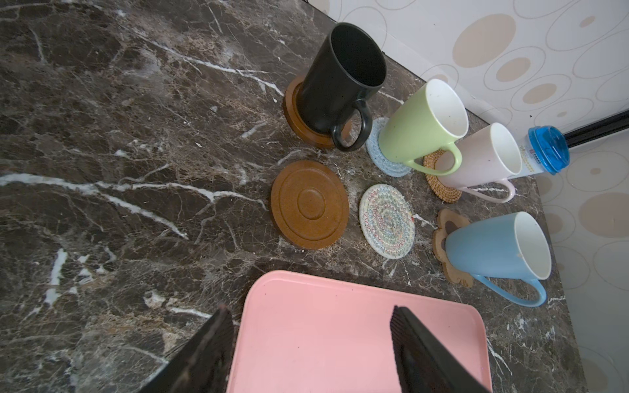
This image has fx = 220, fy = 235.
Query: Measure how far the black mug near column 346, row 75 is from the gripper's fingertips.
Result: 8.6 inches
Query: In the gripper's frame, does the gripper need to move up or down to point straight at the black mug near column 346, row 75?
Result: Up
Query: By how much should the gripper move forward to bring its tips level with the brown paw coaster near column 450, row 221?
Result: 10.8 inches
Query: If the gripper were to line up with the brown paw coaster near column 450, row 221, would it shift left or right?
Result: Right
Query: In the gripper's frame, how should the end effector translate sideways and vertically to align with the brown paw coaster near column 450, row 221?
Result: Right: 10.0 inches, down: 5.2 inches
